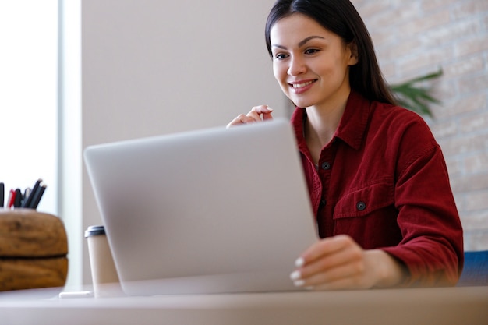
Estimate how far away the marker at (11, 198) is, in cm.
122.1
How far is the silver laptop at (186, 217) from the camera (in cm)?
77.4
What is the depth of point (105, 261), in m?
0.995
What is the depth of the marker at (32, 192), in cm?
117.1
